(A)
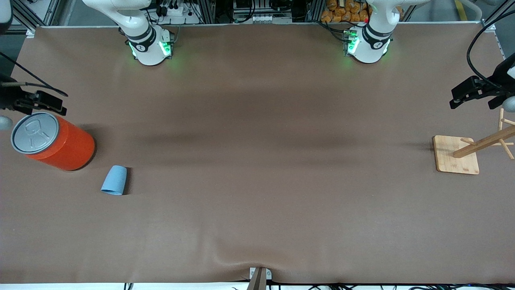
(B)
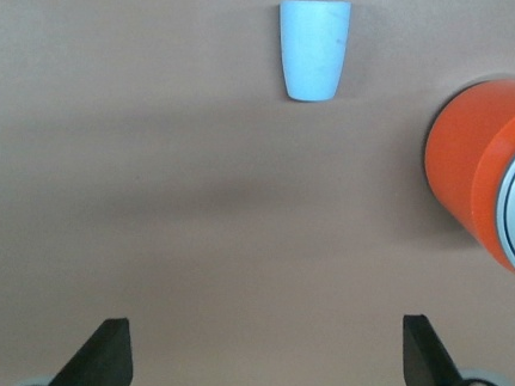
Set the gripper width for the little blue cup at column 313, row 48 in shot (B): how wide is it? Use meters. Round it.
0.07
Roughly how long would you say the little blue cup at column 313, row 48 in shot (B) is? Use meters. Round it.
0.11
